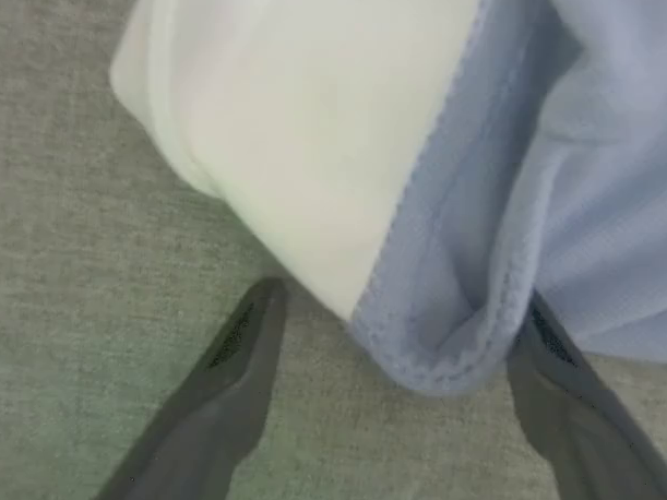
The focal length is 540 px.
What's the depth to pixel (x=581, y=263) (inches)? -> 4 in
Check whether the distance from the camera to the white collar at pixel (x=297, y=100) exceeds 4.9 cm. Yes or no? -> Yes
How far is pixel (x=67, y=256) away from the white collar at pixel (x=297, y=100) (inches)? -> 2 in
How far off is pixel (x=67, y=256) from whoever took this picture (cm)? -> 10 cm
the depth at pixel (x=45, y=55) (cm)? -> 10 cm
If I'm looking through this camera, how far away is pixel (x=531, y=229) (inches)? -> 4 in
